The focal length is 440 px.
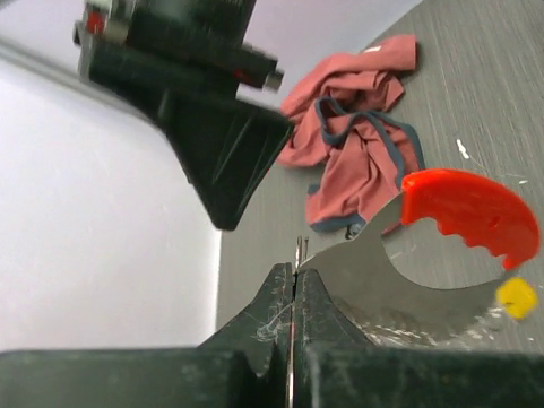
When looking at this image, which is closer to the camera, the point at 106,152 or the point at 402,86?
the point at 402,86

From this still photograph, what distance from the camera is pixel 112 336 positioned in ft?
2.485

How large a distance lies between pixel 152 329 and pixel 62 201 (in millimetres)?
276

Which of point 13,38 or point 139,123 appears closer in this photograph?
point 13,38

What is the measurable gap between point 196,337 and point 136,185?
0.321m

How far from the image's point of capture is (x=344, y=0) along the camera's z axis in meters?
0.733

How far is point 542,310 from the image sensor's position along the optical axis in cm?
38.5

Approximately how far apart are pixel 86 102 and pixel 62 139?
104 millimetres

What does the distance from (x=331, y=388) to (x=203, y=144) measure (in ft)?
0.674

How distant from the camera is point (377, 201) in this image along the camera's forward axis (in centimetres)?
58.2

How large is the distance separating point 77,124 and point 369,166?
0.583 meters

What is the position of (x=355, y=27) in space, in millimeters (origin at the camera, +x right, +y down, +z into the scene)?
(146, -306, 775)

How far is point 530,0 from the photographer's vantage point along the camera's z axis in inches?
19.82

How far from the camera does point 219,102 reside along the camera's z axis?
220 millimetres

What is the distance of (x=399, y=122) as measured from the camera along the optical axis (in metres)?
0.594

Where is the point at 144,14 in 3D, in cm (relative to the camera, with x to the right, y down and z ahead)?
(-5.4, -8.1, 19.6)

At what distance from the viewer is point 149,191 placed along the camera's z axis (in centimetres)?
91.5

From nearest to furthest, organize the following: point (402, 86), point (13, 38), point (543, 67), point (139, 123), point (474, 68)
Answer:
point (543, 67) → point (474, 68) → point (402, 86) → point (13, 38) → point (139, 123)

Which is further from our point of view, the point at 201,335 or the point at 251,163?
the point at 201,335

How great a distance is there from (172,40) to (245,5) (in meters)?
0.044

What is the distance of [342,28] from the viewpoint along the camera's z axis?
779 mm

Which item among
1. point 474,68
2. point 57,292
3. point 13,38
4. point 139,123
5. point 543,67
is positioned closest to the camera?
point 543,67

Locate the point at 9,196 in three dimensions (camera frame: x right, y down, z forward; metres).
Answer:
(-0.431, -0.012, 0.751)
